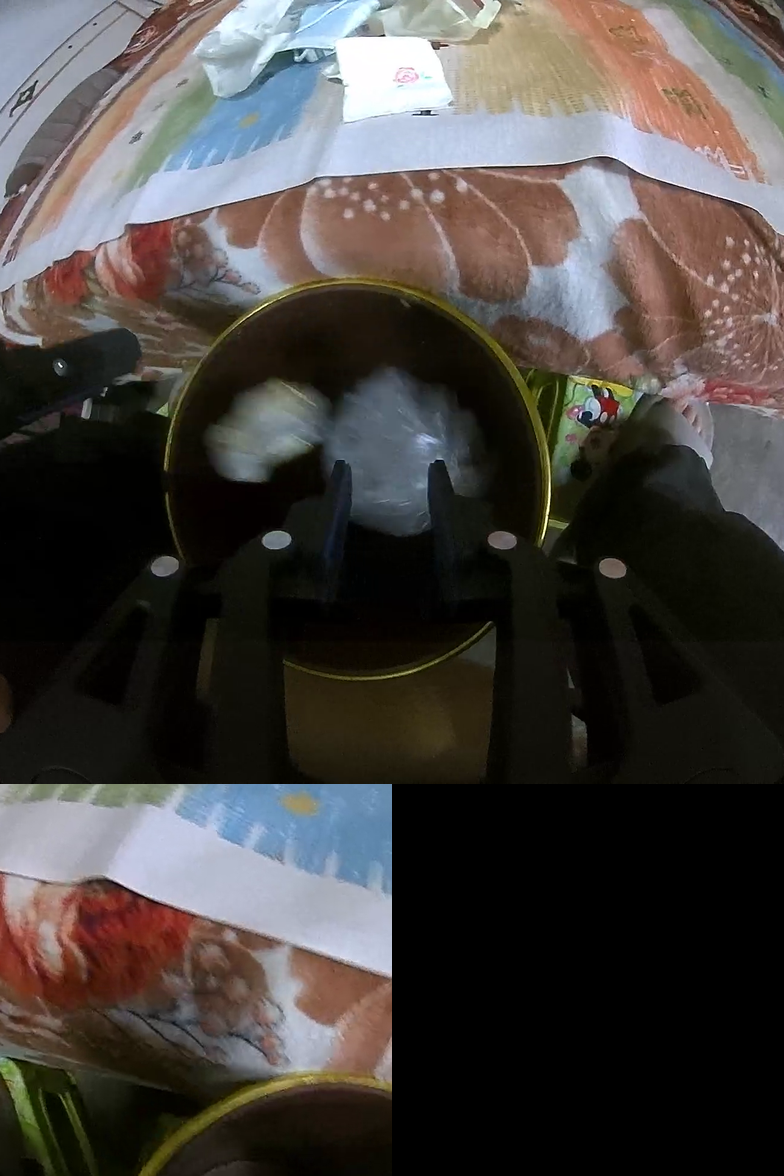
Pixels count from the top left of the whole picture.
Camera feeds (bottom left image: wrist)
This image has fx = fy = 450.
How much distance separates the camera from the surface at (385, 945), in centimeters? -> 19.5 centimeters, roughly.
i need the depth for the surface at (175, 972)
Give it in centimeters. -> The depth is 19.9 centimeters.
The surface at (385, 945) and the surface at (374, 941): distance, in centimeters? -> Around 0.6 centimeters, point to point.
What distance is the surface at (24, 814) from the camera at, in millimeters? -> Roughly 211 millimeters from the viewpoint.
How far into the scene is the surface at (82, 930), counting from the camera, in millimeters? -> Its depth is about 199 millimeters.
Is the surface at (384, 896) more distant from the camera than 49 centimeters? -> Nope
